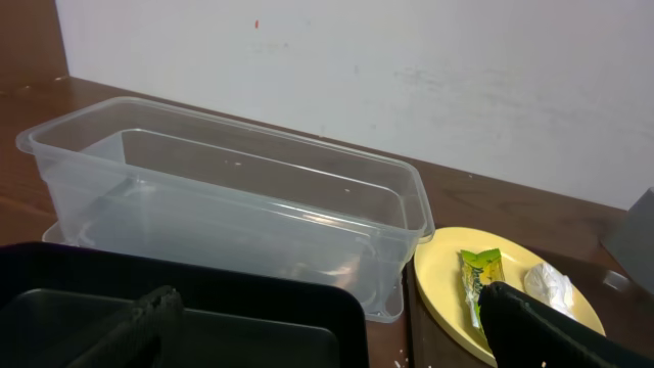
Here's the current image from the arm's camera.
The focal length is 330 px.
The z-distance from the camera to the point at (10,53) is 53.2 centimetres.
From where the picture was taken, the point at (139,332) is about 7.9 centimetres away.
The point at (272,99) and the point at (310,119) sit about 7.7 centimetres from each other.
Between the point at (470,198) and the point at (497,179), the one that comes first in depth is the point at (470,198).
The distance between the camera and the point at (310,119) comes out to 61.1 centimetres.
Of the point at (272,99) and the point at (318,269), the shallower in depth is the point at (318,269).
